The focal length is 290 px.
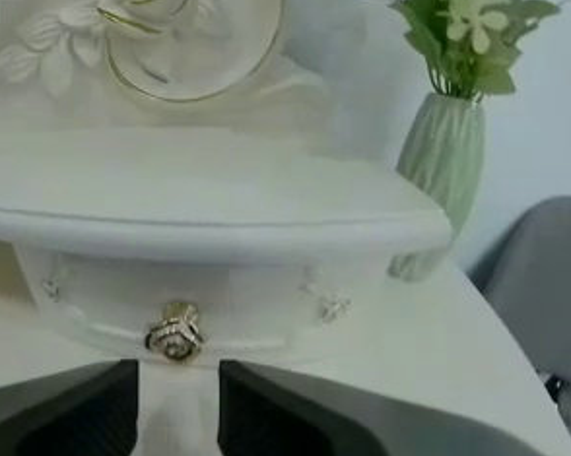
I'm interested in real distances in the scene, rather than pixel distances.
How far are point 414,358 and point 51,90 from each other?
0.956ft

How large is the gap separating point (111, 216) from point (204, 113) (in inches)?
4.74

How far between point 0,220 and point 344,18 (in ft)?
0.678

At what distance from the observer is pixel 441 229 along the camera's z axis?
3.88 inches

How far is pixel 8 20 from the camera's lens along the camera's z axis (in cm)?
10.9

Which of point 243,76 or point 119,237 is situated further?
point 243,76

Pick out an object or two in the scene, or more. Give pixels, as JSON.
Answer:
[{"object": "gold knob", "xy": [173, 336]}, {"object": "small white drawer", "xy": [111, 290]}]

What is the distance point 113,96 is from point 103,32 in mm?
43

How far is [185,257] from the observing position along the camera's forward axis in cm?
7.5

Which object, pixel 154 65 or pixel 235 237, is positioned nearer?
pixel 235 237

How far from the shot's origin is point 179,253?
7.4cm

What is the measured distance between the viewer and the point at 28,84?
0.140m

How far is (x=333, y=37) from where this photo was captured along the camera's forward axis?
16.9cm

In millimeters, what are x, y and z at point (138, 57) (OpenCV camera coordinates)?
(-82, -106, 146)

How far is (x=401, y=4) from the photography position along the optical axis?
0.137m

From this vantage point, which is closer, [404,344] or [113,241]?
[113,241]

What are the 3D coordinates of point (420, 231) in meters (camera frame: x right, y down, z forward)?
(0.042, 0.001, 0.095)

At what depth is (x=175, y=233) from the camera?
7.2cm
